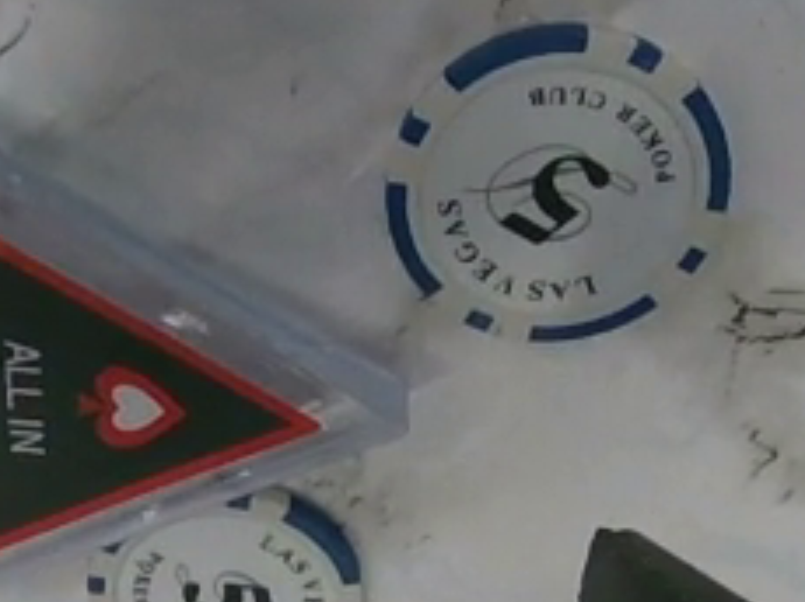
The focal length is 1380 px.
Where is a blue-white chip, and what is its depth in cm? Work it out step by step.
Position in the image: (561, 155)
Edges: (390, 182), (729, 182)
Span in pixels = 729 - 390 = 339 px
True span ≈ 4.0 cm
Depth = focal length · true span / span in pixels = 1380 · 4.0 / 339 = 16.3 cm
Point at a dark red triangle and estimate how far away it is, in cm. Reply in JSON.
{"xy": [96, 411], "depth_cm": 17.4}
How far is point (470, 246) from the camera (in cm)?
16.8
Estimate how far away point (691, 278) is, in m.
0.17
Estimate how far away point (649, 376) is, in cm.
17.7
